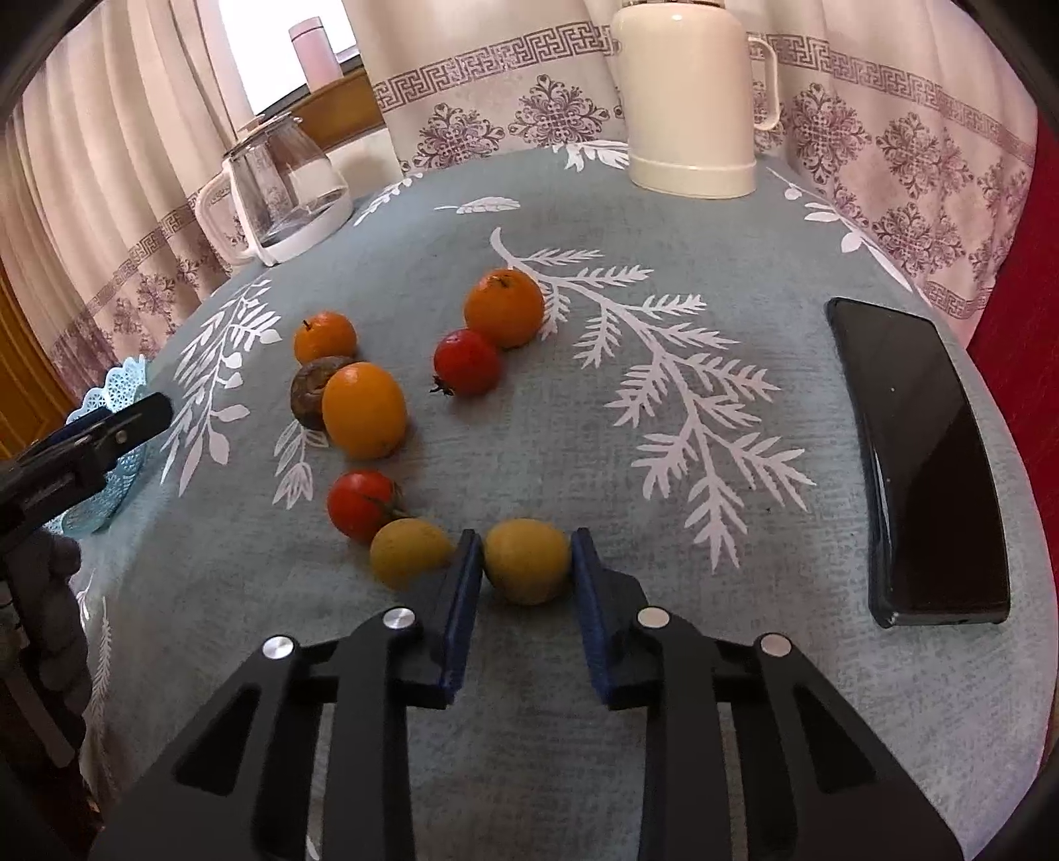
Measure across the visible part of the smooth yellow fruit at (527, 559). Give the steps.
Actual span ≈ 2.6 cm
Endpoints: (527, 518), (527, 607)
Span in the image = 607 − 518 = 89 px
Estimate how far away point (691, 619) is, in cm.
10.4
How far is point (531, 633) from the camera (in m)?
0.112
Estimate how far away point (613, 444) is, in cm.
14.8
